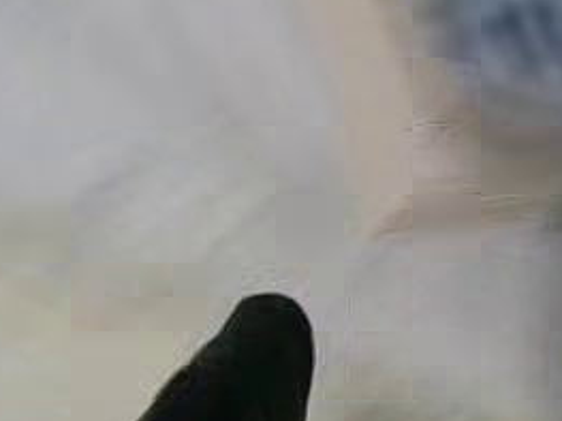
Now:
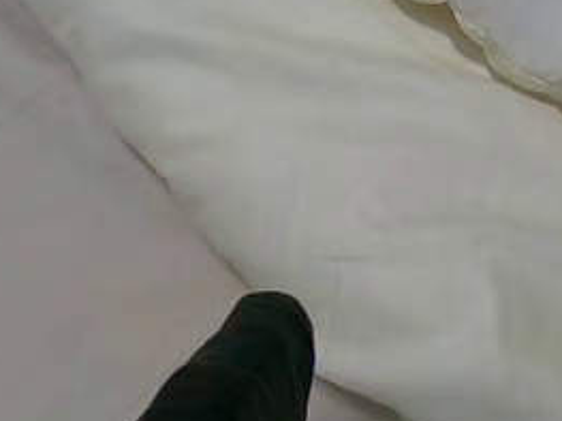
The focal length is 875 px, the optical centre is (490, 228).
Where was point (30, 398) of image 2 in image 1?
out of view
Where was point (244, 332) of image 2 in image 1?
on the gripper
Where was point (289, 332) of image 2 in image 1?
on the gripper
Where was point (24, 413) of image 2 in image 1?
out of view
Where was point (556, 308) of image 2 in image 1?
out of view
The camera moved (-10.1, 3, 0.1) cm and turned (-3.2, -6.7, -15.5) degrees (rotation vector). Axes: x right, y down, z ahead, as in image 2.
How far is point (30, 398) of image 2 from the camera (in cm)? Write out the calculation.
Same point in image 1: out of view, so can't triangulate
Estimated depth ≈ 27.5 cm
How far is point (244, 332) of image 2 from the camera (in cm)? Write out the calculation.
Same point in image 1: it moves with the camera, so can't triangulate
Estimated depth ≈ 9.7 cm
